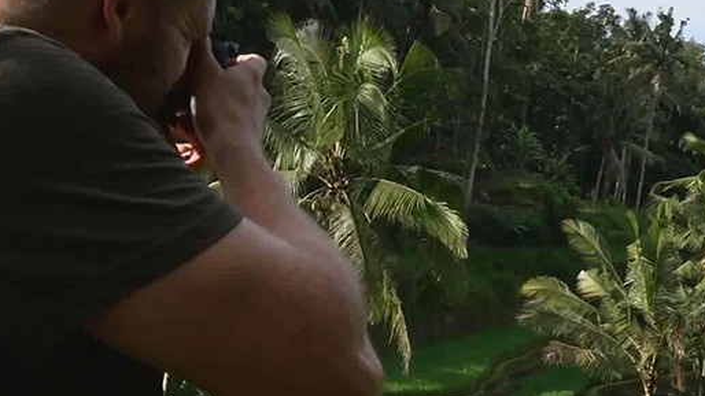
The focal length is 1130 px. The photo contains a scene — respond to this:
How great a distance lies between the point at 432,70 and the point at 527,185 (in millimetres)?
18900

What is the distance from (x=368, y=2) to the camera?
2776cm

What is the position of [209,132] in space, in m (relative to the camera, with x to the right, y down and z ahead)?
(-0.13, -0.06, 1.02)

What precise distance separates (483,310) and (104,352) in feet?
87.2

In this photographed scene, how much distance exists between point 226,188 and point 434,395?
21217mm

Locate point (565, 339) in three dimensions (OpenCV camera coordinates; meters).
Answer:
(4.31, 2.86, 22.73)

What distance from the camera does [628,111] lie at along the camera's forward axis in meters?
35.6

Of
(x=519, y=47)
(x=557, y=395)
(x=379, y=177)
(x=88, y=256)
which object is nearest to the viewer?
(x=88, y=256)

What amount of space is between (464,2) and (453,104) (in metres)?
2.73

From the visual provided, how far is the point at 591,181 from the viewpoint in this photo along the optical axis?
37.9 m

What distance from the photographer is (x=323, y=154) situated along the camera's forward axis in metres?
12.0

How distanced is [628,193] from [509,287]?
12.5 metres

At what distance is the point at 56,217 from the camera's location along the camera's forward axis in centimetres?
74

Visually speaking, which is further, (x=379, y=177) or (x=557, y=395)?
(x=557, y=395)

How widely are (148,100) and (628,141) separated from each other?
36.1 meters

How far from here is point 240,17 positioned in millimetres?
25209

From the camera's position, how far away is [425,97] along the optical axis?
12.9 m

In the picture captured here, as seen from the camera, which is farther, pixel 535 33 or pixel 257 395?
pixel 535 33

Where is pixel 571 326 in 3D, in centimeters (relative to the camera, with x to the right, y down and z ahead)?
(345, 203, 1771)

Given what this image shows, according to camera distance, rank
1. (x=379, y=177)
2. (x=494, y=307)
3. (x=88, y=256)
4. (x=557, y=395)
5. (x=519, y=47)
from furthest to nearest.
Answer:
(x=519, y=47), (x=494, y=307), (x=557, y=395), (x=379, y=177), (x=88, y=256)

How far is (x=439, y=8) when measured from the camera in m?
28.5

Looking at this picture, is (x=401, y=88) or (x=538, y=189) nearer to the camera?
(x=401, y=88)

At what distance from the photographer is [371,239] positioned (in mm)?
12070
